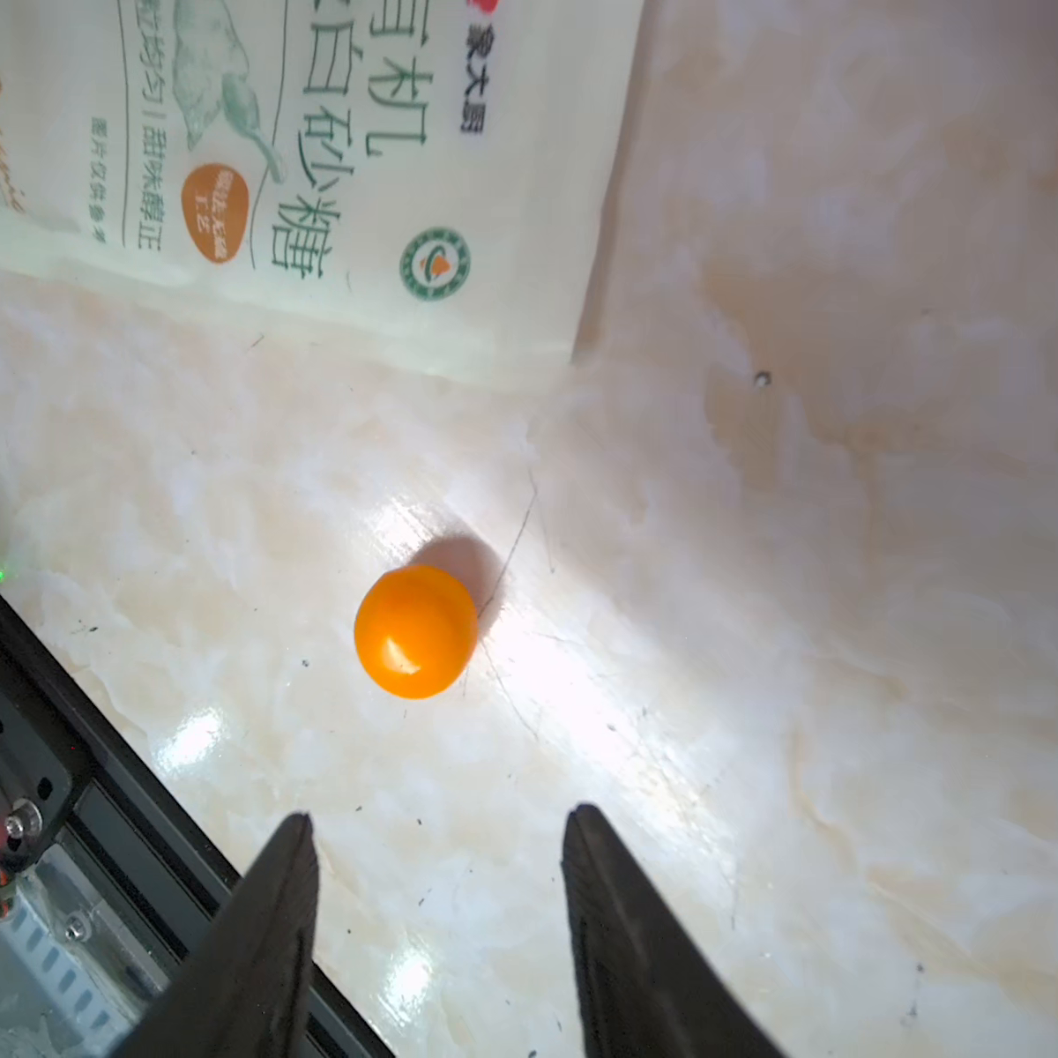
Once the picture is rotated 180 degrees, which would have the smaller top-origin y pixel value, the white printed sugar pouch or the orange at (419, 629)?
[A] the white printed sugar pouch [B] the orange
[B]
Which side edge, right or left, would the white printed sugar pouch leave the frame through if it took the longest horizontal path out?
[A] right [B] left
[A]
